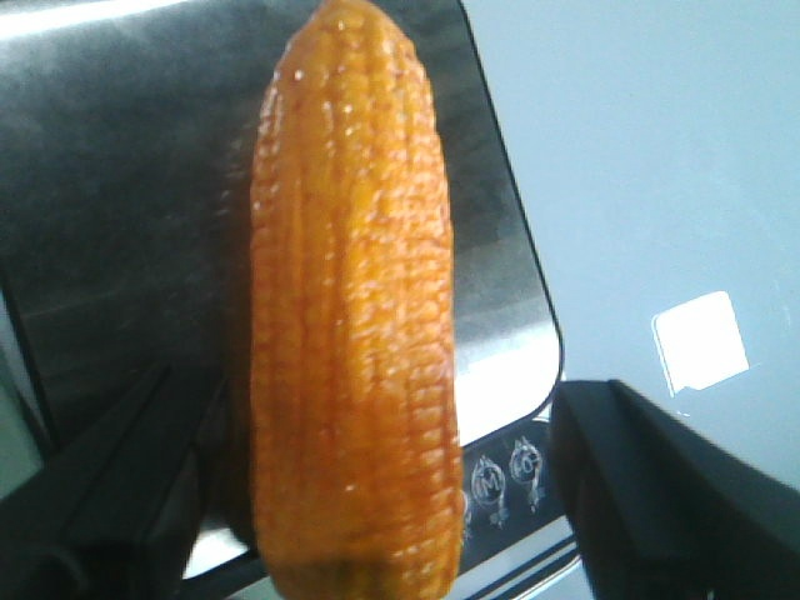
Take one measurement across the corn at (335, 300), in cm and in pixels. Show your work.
True size: about 4.1 cm
Edges: (253, 300), (451, 300)
Apparent size = 451 - 253 = 198 px
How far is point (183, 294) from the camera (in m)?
0.15
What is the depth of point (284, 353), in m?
0.12
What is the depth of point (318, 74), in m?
0.12
